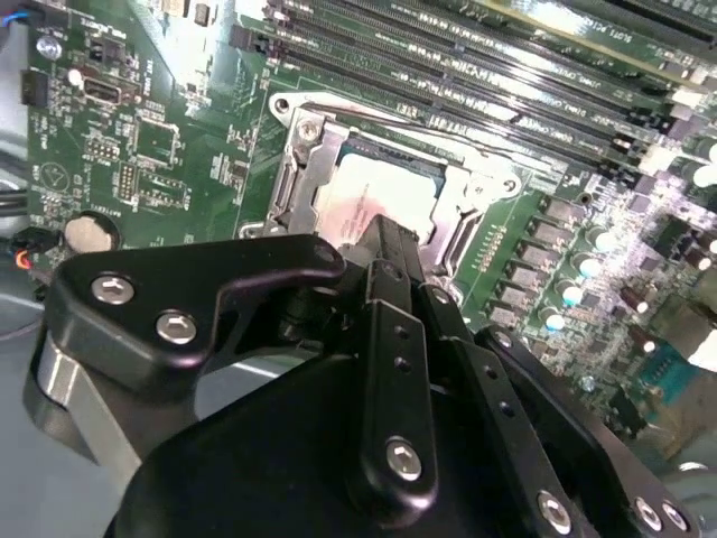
**Camera-to-point 446,434 range? Tell me briefly.**
Estimated at 8.3 centimetres.

**Report the depth value at point 184,38. Tell me briefly.**
Looks like 16.1 centimetres.

**In this picture, how far from the camera is point 222,139? Tell me briefly.**
17.6 centimetres or so.

**Would you say point 692,98 or point 613,388 is farther from the camera? Answer in a sentence.**
I think point 613,388.

**Quick one: depth of point 194,295? Tell me briefly.**
Somewhere near 8.0 centimetres.

**Report the depth value at point 585,166. Tell me briefly.**
Depth: 17.1 centimetres.

